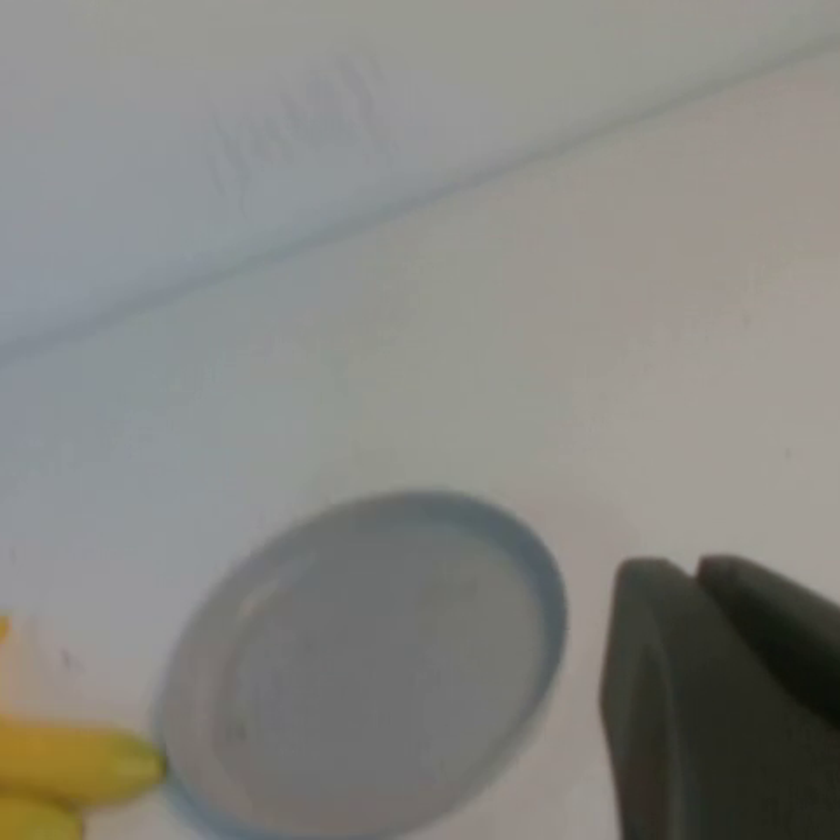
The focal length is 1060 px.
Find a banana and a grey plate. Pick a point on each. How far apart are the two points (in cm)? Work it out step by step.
Banana: pixel (72, 765), depth: about 50.2 cm
Grey plate: pixel (368, 669), depth: about 53.0 cm
Offset across the image: about 14.7 cm
Depth offset = 53.0 - 50.2 = 2.8 cm
Total distance = sqrt(offset across the image^2 + depth offset^2) = sqrt(14.7^2 + 2.8^2) = 15.0 cm
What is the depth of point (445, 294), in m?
0.774
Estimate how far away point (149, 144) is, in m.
0.852
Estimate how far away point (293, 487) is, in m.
0.674
